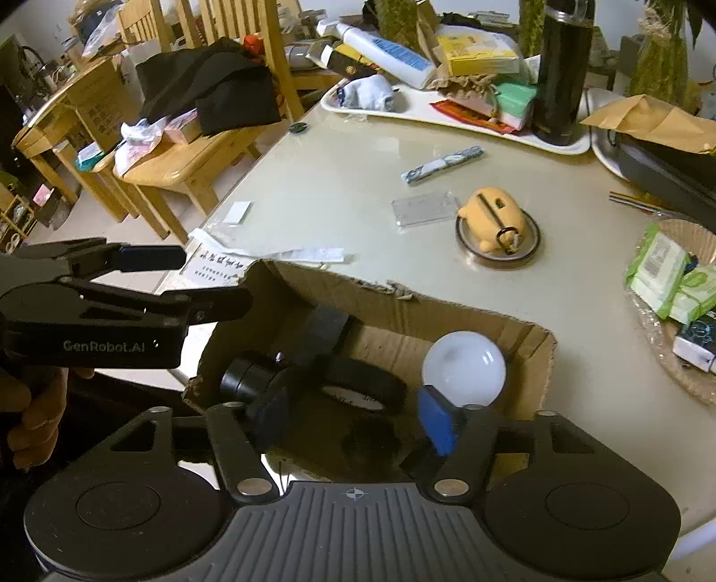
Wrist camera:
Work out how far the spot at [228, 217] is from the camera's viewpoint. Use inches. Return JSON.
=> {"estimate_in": 16.0}
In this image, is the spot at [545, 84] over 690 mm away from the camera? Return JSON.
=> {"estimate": false}
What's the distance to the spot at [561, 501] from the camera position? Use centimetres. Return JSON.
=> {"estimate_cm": 4.5}
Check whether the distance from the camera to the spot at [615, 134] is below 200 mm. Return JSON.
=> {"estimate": false}
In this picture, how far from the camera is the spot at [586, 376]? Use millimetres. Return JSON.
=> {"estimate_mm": 233}
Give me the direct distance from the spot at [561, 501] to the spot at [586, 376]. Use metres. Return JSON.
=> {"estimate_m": 0.248}
